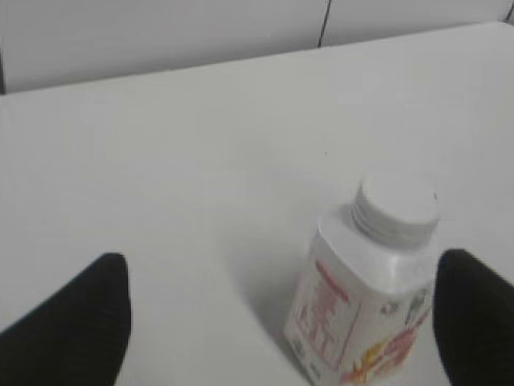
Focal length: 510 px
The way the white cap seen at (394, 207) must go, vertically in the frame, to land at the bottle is down.
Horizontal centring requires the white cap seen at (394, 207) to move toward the left.
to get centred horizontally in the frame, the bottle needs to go left.
